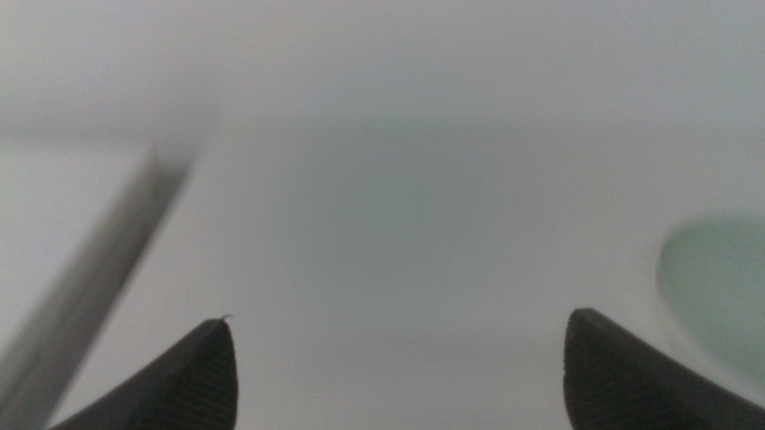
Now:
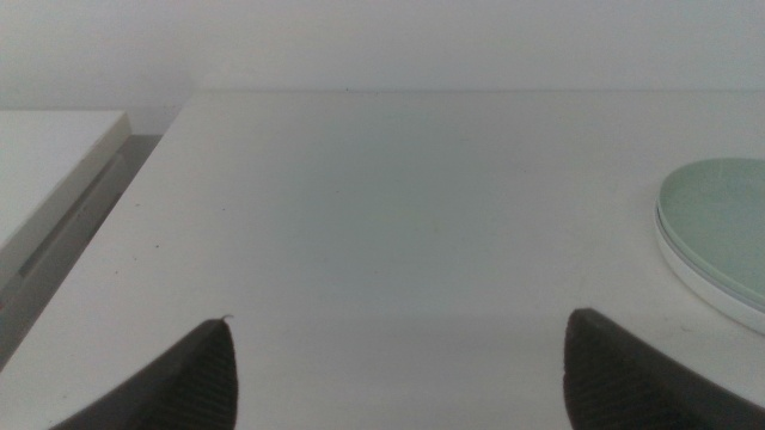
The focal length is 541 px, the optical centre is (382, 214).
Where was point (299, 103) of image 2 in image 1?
[318, 136]
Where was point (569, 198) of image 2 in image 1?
[573, 246]
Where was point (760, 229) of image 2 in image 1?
[756, 284]
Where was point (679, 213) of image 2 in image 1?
[679, 264]
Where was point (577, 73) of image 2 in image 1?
[588, 113]
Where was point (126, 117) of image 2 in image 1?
[154, 145]
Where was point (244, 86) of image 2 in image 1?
[266, 117]
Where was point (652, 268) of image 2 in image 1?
[649, 321]
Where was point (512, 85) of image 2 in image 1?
[523, 123]
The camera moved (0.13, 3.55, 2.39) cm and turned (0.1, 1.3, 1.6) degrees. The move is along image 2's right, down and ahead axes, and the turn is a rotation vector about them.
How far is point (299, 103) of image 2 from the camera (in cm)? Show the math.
Match in image 1: (318, 136)
Lens distortion: small
With the camera's turn undone = (318, 136) rotated by (-0.1, -1.3, -1.6) degrees = (303, 139)
Disparity in y = 139 - 103 = 36 px
Pixels from centre = 139 - 214 = -75 px
Depth = (focal length × move down - pixels from centre × move ahead) / disparity = (541 × 3.55 - (-75) × 2.39) / 36 = (1920.55 - (-179.25)) / 36 = 2099.8 / 36 = 58.3 cm
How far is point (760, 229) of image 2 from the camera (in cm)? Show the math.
Match in image 1: (756, 284)
Lens distortion: small
With the camera's turn undone = (756, 284) rotated by (-0.1, -1.3, -1.6) degrees = (740, 274)
Disparity in y = 274 - 229 = 45 px
Pixels from centre = 274 - 214 = 60 px
Depth = (focal length × move down - pixels from centre × move ahead) / disparity = (541 × 3.55 - 60 × 2.39) / 45 = (1920.55 - 143.4) / 45 = 1777.15 / 45 = 39.5 cm
